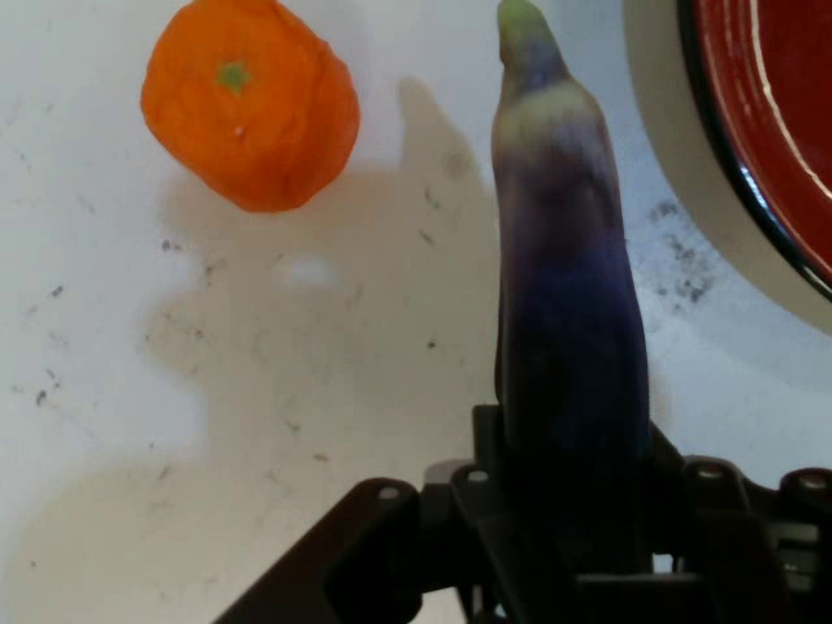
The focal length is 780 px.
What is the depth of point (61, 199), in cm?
27.0
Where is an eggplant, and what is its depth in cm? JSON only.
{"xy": [566, 312], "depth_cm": 15.2}
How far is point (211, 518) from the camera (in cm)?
27.4
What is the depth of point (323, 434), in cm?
27.2
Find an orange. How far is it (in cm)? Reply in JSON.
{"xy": [251, 104], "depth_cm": 22.3}
